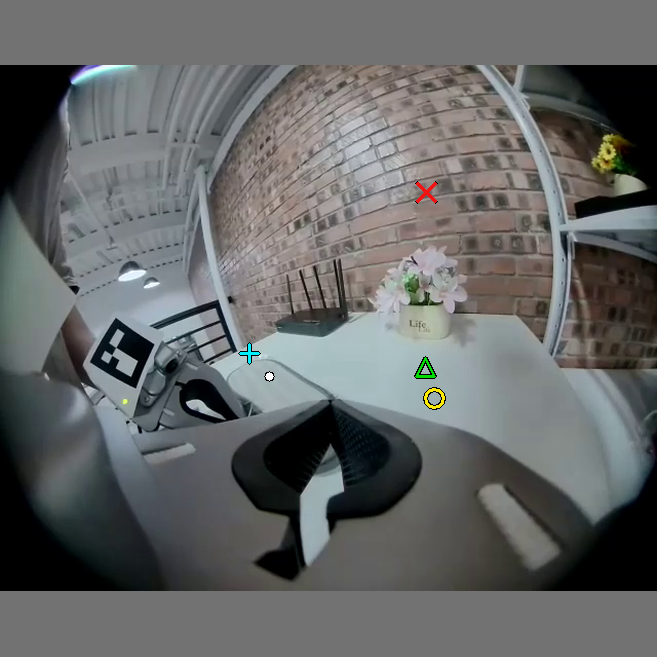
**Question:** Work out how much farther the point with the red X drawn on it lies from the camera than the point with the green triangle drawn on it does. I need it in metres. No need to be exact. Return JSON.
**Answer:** {"result_m": 0.10}

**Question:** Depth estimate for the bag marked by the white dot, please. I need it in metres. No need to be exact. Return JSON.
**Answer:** {"result_m": 0.32}

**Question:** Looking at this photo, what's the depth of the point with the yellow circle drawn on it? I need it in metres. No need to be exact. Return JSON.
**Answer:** {"result_m": 0.18}

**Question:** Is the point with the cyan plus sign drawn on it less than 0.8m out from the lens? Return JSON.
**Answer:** {"result": true}

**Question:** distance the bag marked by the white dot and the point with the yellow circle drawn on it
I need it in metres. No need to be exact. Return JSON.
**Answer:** {"result_m": 0.31}

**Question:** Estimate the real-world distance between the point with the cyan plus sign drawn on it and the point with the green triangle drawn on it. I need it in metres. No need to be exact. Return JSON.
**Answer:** {"result_m": 0.48}

